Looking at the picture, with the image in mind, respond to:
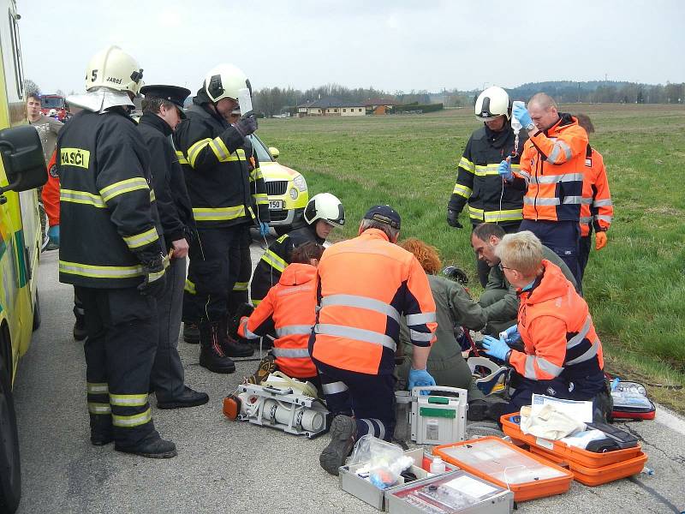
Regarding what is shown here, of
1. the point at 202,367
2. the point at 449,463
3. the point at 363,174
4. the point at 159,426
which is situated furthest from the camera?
the point at 363,174

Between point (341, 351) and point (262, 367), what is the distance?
1.28m

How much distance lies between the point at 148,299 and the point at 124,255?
1.07 ft

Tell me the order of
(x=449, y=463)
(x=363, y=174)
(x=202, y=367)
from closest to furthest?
(x=449, y=463) → (x=202, y=367) → (x=363, y=174)

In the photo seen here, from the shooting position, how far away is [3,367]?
148 inches

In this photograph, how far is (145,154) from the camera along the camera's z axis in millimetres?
4527

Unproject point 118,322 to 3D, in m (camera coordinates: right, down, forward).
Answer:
(-1.34, 0.39, 4.46)

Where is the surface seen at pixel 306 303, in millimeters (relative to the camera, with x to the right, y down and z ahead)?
(-260, 341, 5449)

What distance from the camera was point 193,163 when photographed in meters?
6.16

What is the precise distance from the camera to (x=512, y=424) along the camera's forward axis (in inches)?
185

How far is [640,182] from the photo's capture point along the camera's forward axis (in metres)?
20.2

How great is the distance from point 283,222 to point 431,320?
856cm

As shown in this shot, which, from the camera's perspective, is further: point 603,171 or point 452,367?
point 603,171

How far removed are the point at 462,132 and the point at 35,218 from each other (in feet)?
153

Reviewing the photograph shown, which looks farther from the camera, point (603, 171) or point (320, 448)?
point (603, 171)

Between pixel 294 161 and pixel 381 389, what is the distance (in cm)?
2513

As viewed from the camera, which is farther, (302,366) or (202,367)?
(202,367)

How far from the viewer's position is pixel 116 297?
4.47 m

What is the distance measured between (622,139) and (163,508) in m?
36.9

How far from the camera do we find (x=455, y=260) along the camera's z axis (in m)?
10.4

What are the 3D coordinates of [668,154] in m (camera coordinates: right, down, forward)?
(12.32, -3.87, 28.19)

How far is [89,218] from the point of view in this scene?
173 inches

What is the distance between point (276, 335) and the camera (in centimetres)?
630
